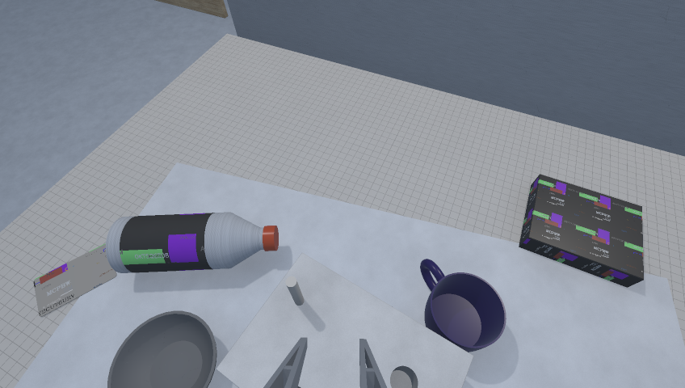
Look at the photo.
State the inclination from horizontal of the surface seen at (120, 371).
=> Around 68 deg.
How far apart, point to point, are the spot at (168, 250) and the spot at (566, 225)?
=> Around 18.2 inches.
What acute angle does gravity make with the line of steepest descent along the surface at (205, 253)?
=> Around 39 deg.
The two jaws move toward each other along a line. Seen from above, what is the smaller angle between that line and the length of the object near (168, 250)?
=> Around 4 deg.
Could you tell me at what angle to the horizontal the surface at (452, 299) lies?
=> Around 1 deg.
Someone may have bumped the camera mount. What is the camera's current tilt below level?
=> Around 56 deg.
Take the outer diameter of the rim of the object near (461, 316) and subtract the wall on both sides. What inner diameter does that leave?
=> Around 2.7 inches.
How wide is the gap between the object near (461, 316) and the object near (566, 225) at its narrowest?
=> Around 3.9 inches.
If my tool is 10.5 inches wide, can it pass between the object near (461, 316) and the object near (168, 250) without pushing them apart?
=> No.
